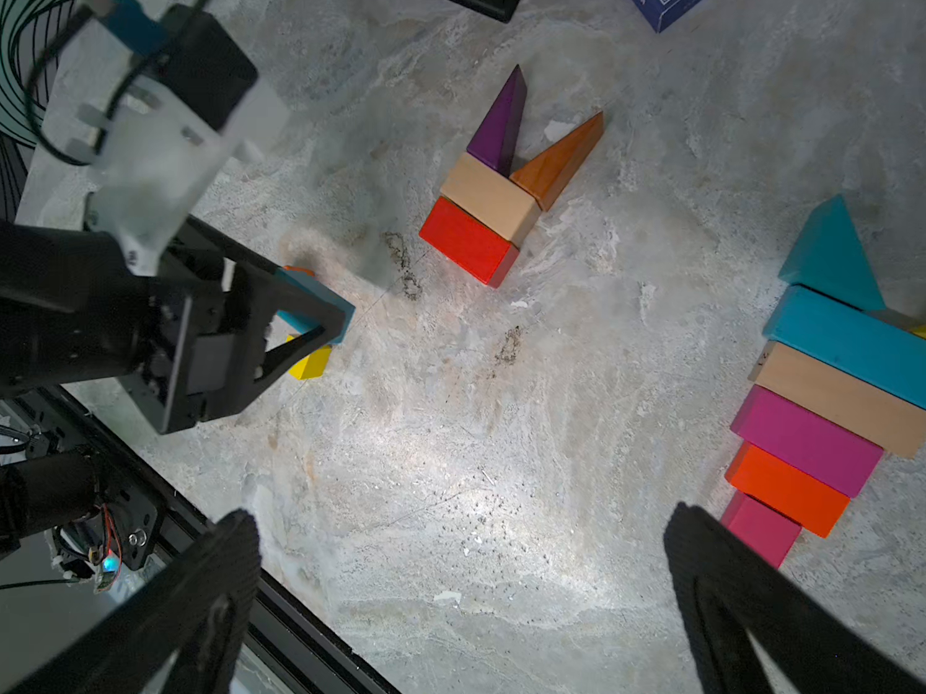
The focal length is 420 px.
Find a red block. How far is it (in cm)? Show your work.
Pixel: (455, 233)
Edges: (429, 215), (507, 270)
Apparent span = √((507 − 429)² + (270 − 215)²) = 95 px
Physical span ≈ 6.3 cm
Distance from the camera = focal length × physical span ÷ apparent span = 420 × 6.3 ÷ 95 = 27.9 cm
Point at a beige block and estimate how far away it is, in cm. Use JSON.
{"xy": [873, 414], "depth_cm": 21.5}
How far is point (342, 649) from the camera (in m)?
0.321
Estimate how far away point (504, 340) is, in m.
0.290
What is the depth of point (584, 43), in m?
0.283
